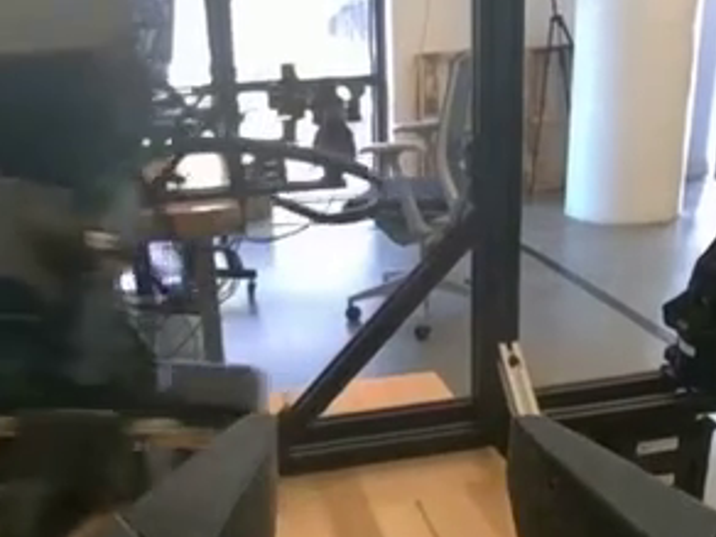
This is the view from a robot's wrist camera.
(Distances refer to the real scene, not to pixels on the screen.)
Q: Find the distance between the spot at <190, 209> and the spot at <143, 425>.
A: 1.7 metres
Q: Is the spot at <332, 55> more than 7.2 metres from where the picture was taken? Reply YES or NO.
A: NO
Q: More than 0.2 metres between the camera and the spot at <30, 425>? Reply YES or NO.
A: YES
Q: Measure the spot at <545, 337> to the spot at <30, 425>, straight line.
A: 3.1 metres
